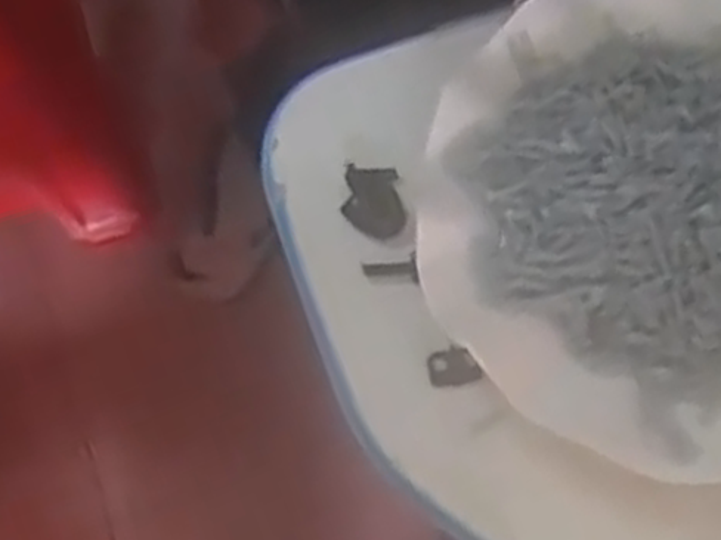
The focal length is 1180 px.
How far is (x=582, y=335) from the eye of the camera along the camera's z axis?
381 mm

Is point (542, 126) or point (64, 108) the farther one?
point (64, 108)

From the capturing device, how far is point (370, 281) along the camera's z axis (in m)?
0.413

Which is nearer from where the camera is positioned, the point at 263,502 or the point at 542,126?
the point at 542,126

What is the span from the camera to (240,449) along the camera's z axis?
3.411 ft

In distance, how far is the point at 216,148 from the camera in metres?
1.109

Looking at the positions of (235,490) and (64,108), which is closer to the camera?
(235,490)

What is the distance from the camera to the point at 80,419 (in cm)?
106.0

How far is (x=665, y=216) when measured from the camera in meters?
0.379

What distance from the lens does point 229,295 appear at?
1.088 m

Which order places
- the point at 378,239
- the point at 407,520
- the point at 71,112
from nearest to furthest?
the point at 378,239
the point at 407,520
the point at 71,112

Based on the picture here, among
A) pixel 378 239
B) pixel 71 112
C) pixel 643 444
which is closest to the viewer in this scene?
pixel 643 444

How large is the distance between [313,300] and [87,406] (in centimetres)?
69.7

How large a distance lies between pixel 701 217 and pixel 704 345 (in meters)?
0.042

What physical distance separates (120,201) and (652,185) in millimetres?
767

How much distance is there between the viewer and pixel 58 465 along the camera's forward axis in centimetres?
103.3

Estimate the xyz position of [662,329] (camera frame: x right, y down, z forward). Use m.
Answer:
(0.098, 0.020, 0.380)

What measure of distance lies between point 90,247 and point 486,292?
766mm

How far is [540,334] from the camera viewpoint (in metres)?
0.383

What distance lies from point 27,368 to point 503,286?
77.6cm

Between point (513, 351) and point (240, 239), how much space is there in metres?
0.735

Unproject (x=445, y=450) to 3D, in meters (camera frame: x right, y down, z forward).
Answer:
(0.028, 0.059, 0.383)

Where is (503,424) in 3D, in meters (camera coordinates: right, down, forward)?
(0.047, 0.051, 0.388)
